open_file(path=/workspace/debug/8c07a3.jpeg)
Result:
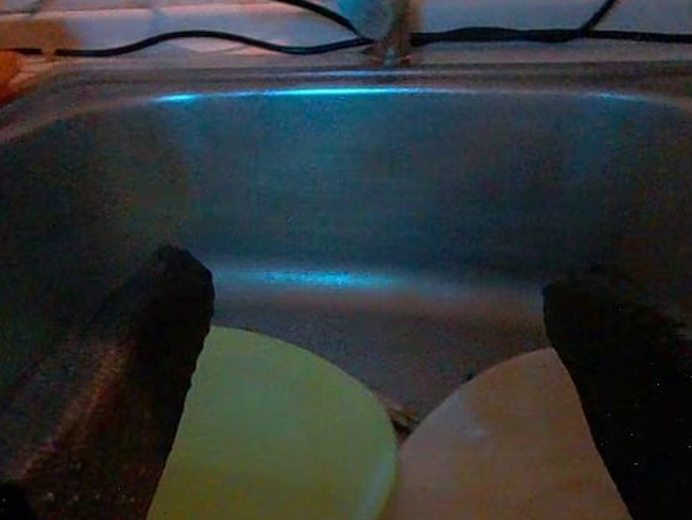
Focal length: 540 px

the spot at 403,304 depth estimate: 431 mm
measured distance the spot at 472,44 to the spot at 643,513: 401 mm
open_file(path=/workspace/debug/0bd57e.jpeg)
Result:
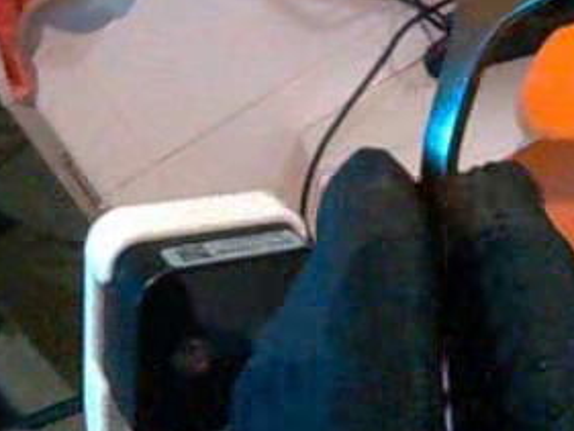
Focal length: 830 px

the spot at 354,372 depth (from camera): 63 mm
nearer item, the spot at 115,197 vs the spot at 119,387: the spot at 119,387
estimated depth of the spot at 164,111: 889 mm
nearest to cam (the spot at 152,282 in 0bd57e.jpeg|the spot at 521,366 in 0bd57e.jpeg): the spot at 521,366 in 0bd57e.jpeg
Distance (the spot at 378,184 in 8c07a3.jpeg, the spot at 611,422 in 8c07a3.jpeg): 323 mm
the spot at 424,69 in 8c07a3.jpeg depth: 373 mm
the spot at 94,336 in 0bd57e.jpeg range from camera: 189 mm
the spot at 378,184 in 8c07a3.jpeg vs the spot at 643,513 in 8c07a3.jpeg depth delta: 319 mm
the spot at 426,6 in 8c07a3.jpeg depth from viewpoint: 411 mm
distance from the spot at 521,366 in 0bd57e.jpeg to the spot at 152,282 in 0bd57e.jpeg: 116 mm
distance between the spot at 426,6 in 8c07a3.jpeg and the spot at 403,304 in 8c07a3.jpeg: 239 mm
